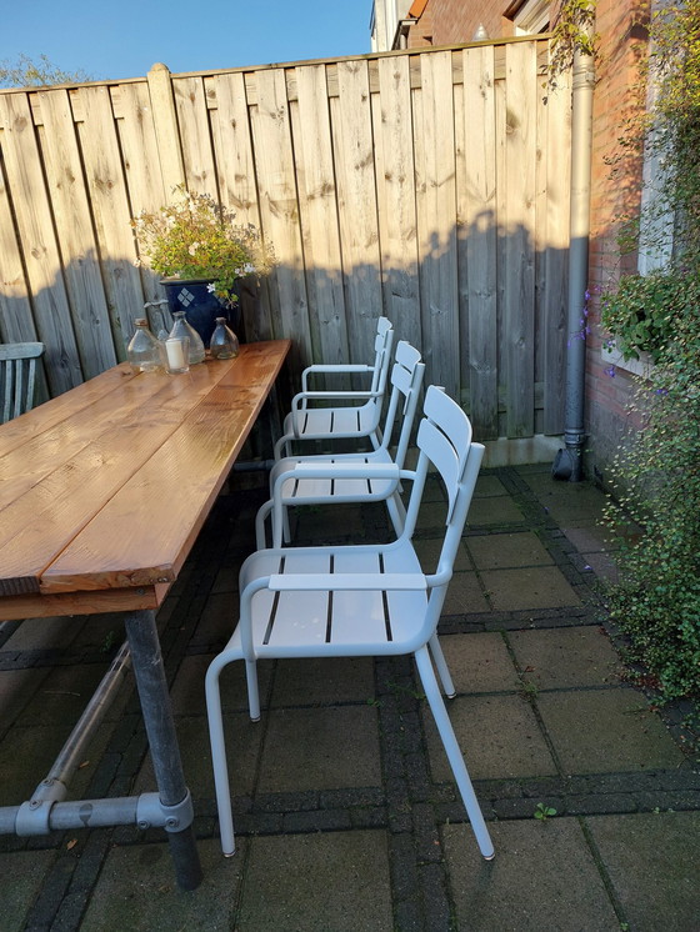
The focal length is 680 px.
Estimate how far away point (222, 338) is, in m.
3.240
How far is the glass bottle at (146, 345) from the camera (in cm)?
298.0
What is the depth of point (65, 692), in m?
2.145
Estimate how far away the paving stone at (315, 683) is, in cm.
212.9
